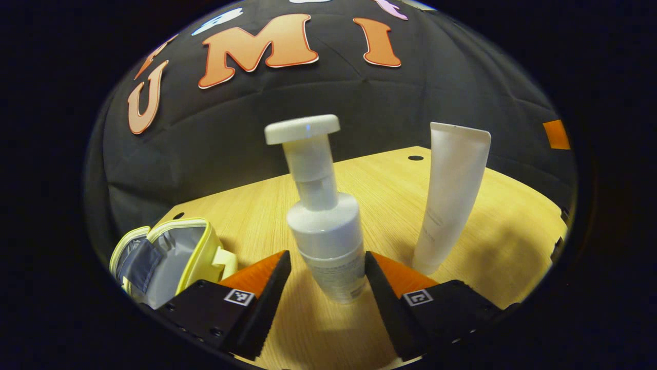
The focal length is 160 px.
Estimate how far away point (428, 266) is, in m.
0.147
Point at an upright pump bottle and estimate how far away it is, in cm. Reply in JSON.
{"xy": [327, 225], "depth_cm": 8.9}
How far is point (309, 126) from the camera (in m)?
0.070
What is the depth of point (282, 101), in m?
0.413
